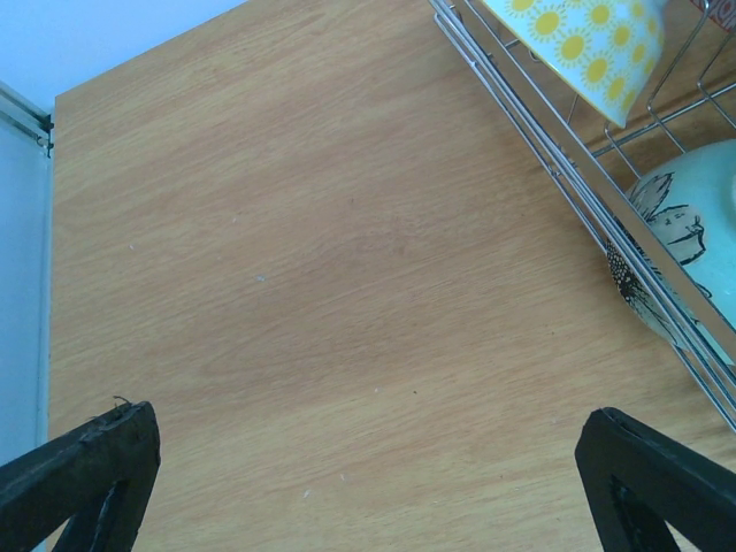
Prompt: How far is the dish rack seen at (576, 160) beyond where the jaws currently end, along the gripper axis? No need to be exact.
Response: About 0.14 meters along the axis.

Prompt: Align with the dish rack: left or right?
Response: I'm going with right.

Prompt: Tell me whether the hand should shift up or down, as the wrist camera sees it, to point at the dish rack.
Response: That's a move up.

